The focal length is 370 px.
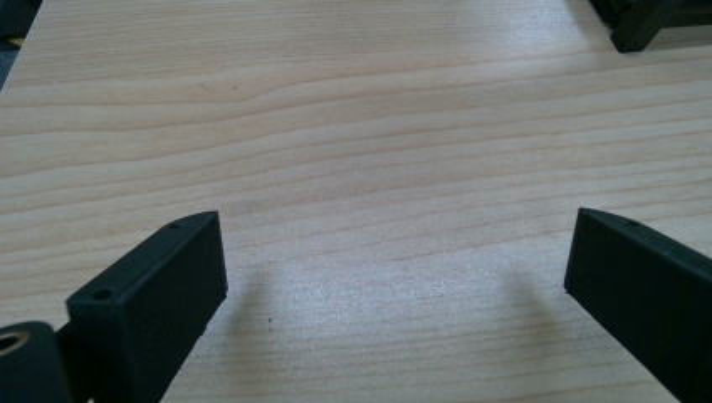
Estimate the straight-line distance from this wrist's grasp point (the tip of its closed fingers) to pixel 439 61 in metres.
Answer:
0.06

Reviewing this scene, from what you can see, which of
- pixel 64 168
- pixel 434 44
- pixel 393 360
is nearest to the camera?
pixel 393 360

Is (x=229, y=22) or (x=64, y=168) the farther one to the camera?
(x=229, y=22)

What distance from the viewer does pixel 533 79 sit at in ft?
0.37

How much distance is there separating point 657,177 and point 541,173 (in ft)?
0.10

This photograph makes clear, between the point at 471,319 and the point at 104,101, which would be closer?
the point at 471,319

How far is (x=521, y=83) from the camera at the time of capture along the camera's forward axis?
0.370 ft

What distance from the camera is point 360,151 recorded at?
0.333 ft

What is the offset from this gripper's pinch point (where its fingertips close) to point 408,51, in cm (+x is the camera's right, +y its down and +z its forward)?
(0.8, -5.7, 0.6)

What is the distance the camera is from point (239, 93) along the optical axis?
112 mm

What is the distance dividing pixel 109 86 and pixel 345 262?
3.72 inches

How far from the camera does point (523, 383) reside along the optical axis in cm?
7.5

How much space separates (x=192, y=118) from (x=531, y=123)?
0.10 meters

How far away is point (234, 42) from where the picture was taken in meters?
0.12

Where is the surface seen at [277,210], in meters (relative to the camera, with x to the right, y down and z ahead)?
(-0.020, 0.002, 0.094)

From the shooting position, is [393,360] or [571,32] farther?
[571,32]

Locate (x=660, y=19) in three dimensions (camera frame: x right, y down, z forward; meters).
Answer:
(0.092, -0.055, 0.109)

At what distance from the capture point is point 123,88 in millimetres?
113

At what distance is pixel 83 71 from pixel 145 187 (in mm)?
54

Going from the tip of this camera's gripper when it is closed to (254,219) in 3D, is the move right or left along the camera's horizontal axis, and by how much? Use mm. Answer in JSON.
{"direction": "left", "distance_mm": 35}

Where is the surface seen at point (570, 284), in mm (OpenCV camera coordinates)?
(42, 16, 71)

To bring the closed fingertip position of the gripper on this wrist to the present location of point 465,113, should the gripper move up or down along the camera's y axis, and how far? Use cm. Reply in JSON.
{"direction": "up", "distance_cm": 3.4}

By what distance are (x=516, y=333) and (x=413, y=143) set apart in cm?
5.4

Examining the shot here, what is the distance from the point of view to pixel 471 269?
0.09 m

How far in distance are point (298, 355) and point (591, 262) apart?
0.06 m

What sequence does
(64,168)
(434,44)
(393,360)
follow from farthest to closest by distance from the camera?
(434,44) > (64,168) > (393,360)

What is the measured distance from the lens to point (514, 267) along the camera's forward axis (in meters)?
0.09
